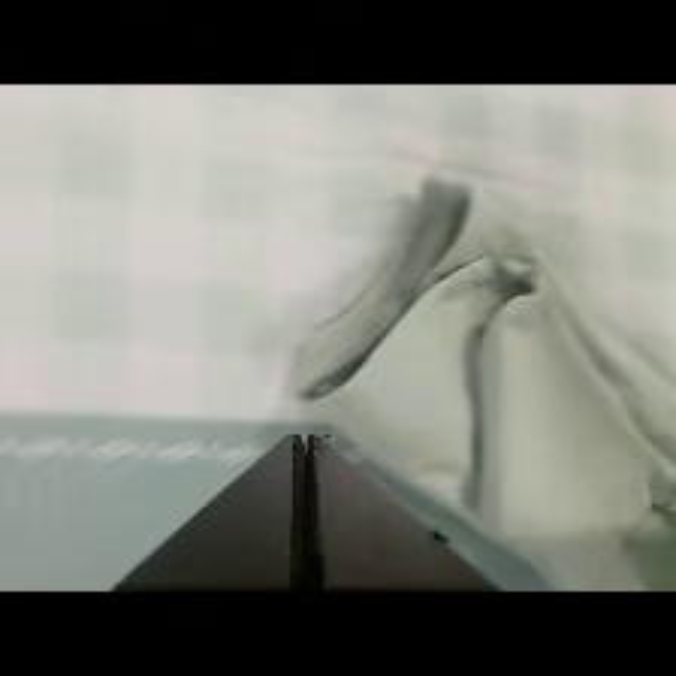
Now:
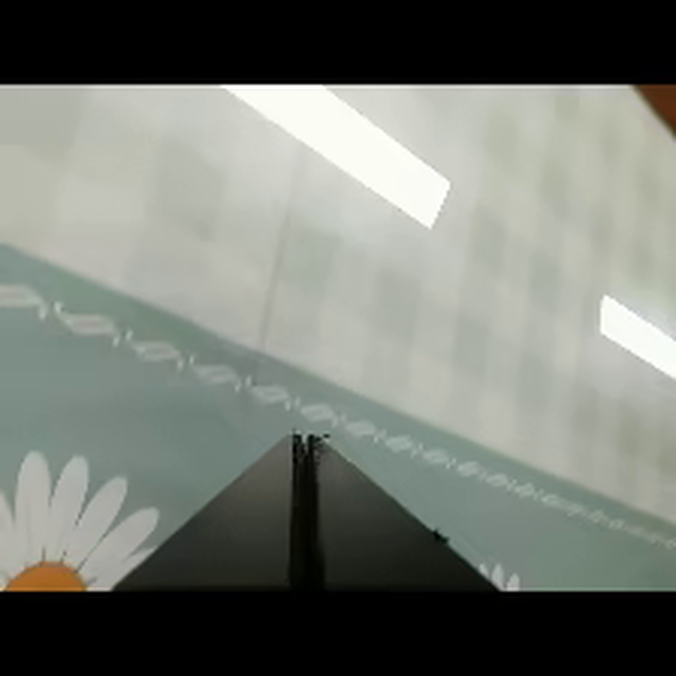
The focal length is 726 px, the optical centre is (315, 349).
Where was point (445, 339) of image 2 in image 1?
[529, 352]
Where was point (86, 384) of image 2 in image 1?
[184, 504]
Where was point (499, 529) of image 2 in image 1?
[619, 516]
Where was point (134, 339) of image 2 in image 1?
[216, 455]
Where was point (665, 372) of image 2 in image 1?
out of view
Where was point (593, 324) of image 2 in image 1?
out of view
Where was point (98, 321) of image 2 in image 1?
[183, 451]
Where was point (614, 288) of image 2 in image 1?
out of view
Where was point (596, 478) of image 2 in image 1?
out of view
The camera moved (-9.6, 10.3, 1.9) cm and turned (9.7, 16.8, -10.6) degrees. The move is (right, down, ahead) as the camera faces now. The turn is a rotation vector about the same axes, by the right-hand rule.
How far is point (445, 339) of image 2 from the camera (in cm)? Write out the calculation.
Match in image 1: (529, 352)
Lens distortion: small
Without the rotation = (529, 352) rotated by (-9.7, -16.8, 10.6) degrees = (297, 493)
Parallax in y = 493 - 339 = 154 px
Pixels from centre = 493 - 349 = 144 px
Depth = (focal length * move down - pixels from centre * move ahead) / parallax = (726 * 10.3 - 144 * 1.9) / 154 = (7477.8 - 273.6) / 154 = 7204.2 / 154 = 46.8 cm
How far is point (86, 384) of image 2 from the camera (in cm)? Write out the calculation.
Match in image 1: (184, 504)
Lens distortion: small
Without the rotation = (184, 504) rotated by (-9.7, -16.8, 10.6) degrees = (-114, 611)
Parallax in y = 611 - 384 = 227 px
Pixels from centre = 611 - 349 = 262 px
Depth = (focal length * move down - pixels from centre * move ahead) / parallax = (726 * 10.3 - 262 * 1.9) / 227 = (7477.8 - 497.8) / 227 = 6980 / 227 = 30.7 cm
